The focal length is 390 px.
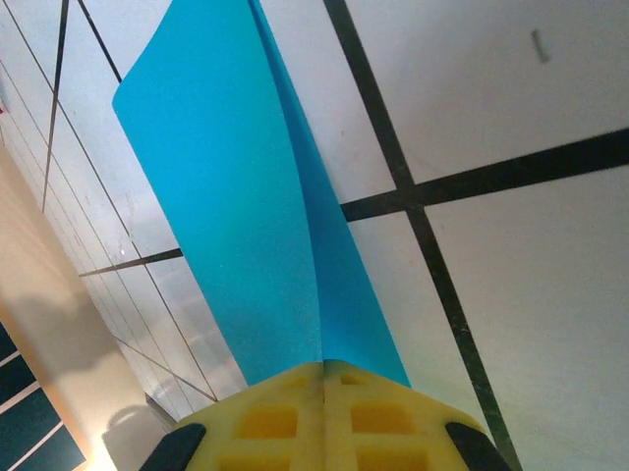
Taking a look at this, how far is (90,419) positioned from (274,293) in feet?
2.149

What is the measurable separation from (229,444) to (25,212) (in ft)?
2.167

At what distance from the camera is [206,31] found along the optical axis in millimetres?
84

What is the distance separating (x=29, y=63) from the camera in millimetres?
217

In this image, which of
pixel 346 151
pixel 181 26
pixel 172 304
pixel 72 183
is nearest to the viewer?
pixel 346 151

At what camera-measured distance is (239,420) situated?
68 millimetres

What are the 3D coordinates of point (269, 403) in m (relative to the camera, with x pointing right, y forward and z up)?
(-0.008, 0.071, -0.030)

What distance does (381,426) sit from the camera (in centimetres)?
7.2

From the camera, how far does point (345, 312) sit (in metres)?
0.089

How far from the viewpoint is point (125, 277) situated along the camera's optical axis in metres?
0.292

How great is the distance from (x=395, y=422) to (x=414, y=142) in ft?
0.164

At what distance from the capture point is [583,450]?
0.062 meters

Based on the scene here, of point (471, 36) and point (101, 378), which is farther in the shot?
point (101, 378)

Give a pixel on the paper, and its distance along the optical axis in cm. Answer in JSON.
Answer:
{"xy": [236, 197], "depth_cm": 10.5}

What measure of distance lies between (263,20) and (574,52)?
2.06 inches

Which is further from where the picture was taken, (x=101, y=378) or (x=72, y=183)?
(x=101, y=378)

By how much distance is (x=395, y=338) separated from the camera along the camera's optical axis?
0.278ft

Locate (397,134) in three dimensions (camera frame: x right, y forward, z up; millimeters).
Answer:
(13, 62, 17)
